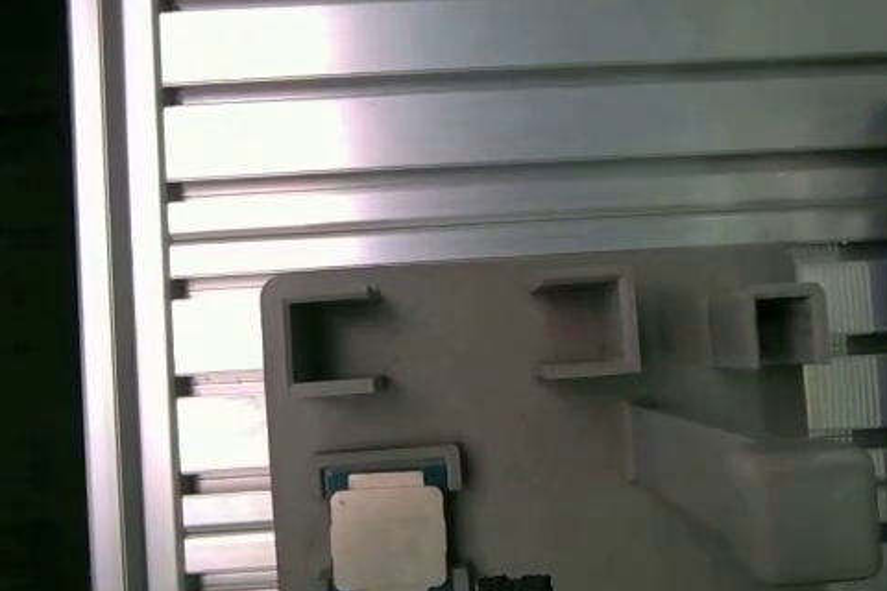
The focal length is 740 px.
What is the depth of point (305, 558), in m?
0.289
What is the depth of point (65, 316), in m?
1.101
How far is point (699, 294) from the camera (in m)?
0.298
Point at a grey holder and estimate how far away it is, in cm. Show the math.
Location: (788, 503)
Endpoints: (740, 562), (761, 442)
Span in pixels = sqrt((761 - 740)^2 + (562 - 442)^2) = 122 px
Physical span ≈ 2.7 cm
Depth = focal length * physical span / span in pixels = 740 * 2.7 / 122 = 16.4 cm
